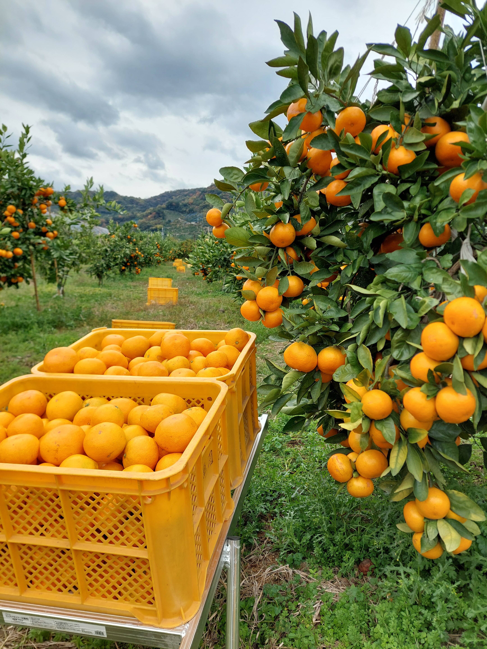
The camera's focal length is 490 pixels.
Prompt: What is the longest dimension of the green leaf seen at (x=398, y=456)?
Response: 0.065 m

Prompt: To grasp the green leaf seen at (x=398, y=456), what opening width is needed?
Response: 0.027 m

Prompt: What's the z-distance of the green leaf seen at (x=398, y=456) from the camera?
Response: 0.819 m

